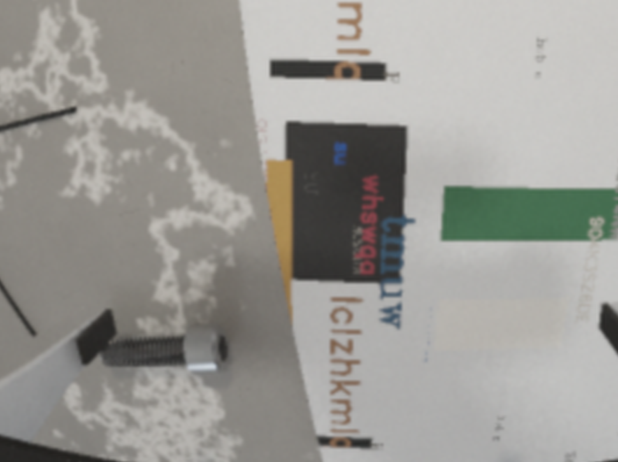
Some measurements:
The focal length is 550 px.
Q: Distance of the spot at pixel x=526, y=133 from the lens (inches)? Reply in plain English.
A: From the lens, the spot at pixel x=526, y=133 is about 9.0 in away.
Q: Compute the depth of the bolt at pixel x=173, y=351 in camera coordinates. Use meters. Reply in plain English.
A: The depth of the bolt at pixel x=173, y=351 is 0.261 m.
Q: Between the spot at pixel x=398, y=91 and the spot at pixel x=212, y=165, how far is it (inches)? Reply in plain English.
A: Measured point to point, the spot at pixel x=212, y=165 and the spot at pixel x=398, y=91 are 3.5 in apart.
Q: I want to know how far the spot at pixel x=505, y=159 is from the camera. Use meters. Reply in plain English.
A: Seen from the camera, the spot at pixel x=505, y=159 lies at a depth of 0.234 m.
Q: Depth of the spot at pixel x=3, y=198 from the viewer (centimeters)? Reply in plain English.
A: The spot at pixel x=3, y=198 lies at roughly 26.9 cm from the camera.
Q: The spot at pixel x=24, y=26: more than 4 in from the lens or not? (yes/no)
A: yes
